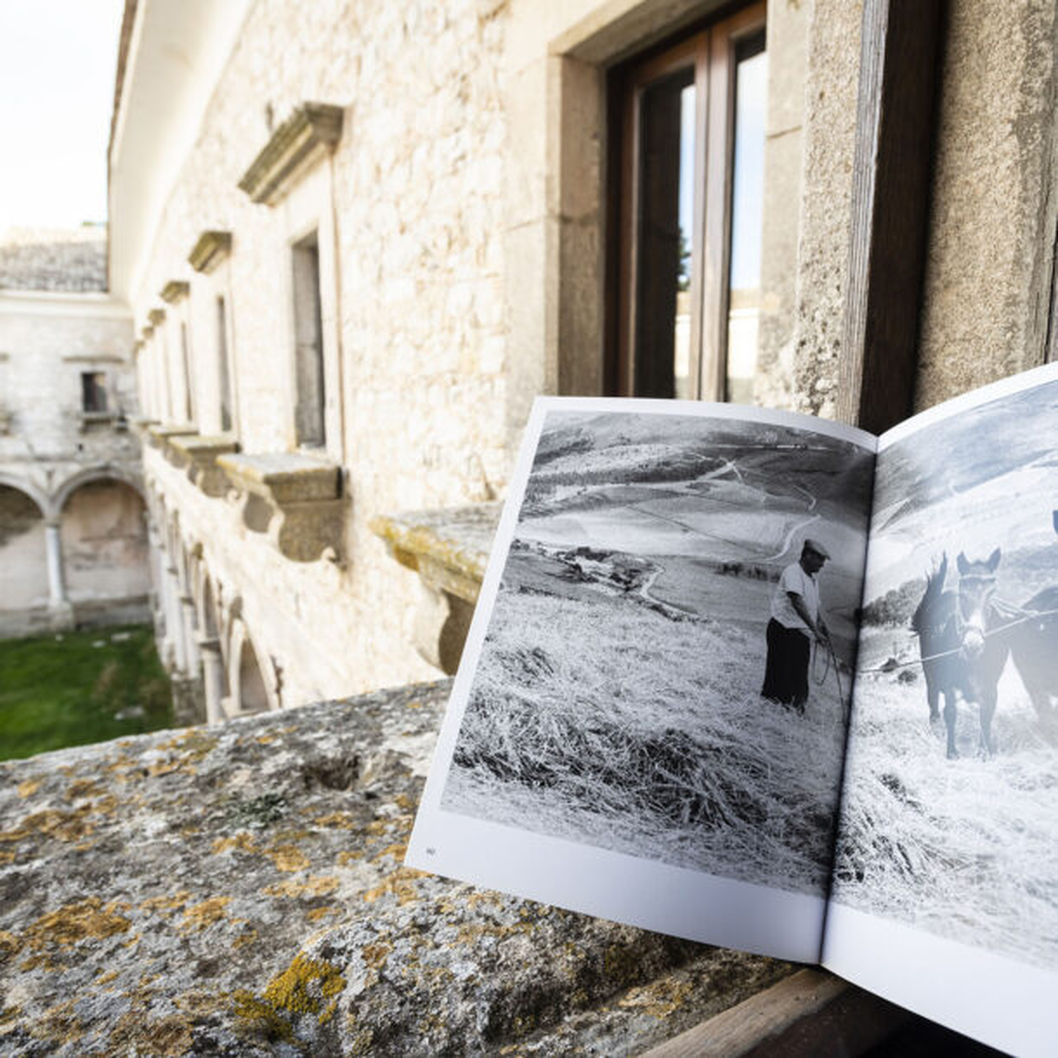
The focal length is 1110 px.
Need depth of the carved stone ornament seen at (x=443, y=571) from the camera. Measure in feet. Write numbers in words. Answer: nine feet
Camera distance of the window glass seen at (x=746, y=217)? Measure in feet. Write numbers in words. Answer: ten feet
Which is farther from the spot the photo was taken from, pixel (x=609, y=753) or pixel (x=975, y=80)? Answer: pixel (x=975, y=80)
Please tell me the depth of pixel (x=665, y=717) as seen from the camera. Measure in feet. Write numbers in words. Answer: four feet
Pixel (x=921, y=599) closer than 9 feet to the lens? True or false? Answer: true
